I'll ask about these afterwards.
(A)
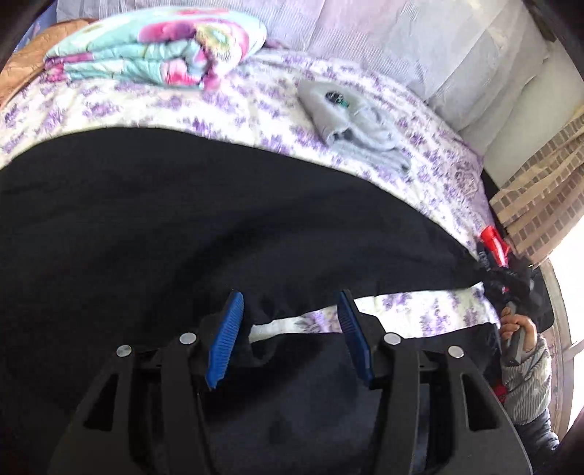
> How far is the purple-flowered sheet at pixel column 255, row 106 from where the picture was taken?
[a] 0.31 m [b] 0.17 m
a
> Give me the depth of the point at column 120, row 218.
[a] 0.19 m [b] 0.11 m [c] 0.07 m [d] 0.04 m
b
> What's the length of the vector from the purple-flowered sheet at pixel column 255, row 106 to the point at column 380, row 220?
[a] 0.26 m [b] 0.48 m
a
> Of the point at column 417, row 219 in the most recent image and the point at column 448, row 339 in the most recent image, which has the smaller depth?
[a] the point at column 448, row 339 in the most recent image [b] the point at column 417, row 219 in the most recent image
a
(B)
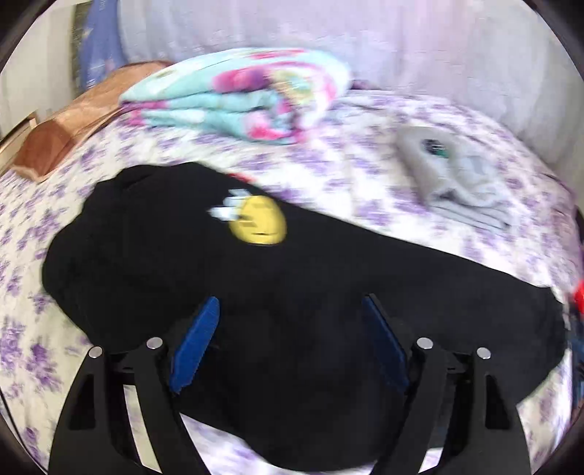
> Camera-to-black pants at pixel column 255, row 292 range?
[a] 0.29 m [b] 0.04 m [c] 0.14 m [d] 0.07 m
c
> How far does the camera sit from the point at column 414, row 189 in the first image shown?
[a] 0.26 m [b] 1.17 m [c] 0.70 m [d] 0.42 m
d
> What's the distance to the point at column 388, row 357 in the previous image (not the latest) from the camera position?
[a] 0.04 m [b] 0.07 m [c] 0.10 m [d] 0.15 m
b
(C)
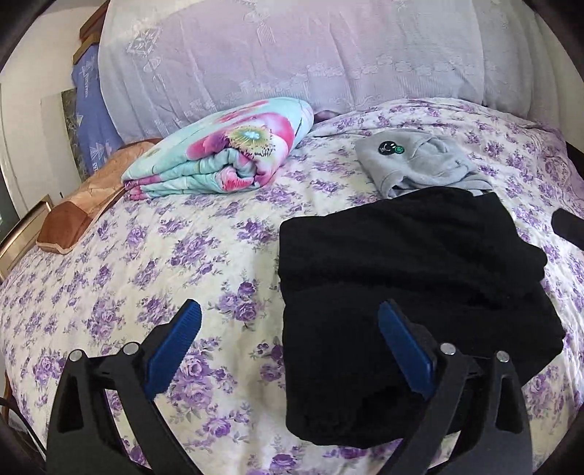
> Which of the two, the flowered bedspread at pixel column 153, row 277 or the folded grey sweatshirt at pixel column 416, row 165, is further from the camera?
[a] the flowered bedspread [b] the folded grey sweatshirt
b
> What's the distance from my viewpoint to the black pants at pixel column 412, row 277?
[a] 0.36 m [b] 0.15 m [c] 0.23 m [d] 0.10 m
b
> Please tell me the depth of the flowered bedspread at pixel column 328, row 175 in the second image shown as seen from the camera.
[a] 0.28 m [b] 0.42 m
a
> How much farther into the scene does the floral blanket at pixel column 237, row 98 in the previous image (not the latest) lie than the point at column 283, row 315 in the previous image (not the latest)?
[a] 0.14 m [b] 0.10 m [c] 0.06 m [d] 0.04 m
a
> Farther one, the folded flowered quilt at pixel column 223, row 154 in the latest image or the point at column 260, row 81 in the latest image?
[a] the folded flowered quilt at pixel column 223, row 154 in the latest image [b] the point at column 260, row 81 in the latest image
b
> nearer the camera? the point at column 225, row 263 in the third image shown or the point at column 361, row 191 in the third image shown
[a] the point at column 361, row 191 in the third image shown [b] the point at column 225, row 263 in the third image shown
b
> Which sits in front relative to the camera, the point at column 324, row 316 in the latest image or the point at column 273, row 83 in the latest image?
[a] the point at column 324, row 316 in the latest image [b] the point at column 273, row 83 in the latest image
a
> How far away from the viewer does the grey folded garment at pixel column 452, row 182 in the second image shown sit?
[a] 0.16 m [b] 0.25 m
b
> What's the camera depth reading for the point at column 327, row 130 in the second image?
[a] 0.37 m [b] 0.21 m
a
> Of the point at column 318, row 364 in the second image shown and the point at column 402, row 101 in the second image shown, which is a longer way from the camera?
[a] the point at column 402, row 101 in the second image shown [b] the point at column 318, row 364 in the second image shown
a
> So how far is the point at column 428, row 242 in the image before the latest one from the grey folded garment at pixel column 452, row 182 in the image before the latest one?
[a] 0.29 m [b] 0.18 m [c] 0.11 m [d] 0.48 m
c
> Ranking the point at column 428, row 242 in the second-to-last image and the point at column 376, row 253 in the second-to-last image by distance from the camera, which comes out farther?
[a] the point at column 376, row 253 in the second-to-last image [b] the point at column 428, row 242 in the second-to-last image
b
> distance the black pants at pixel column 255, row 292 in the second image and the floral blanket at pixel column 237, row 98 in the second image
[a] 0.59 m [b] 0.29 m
b
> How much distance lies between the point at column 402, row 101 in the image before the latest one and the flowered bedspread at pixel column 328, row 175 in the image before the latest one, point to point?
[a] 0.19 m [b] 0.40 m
b
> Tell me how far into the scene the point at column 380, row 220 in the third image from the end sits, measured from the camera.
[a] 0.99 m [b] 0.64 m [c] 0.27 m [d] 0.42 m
c
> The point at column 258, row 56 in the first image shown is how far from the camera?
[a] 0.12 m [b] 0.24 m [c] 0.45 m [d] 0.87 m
c
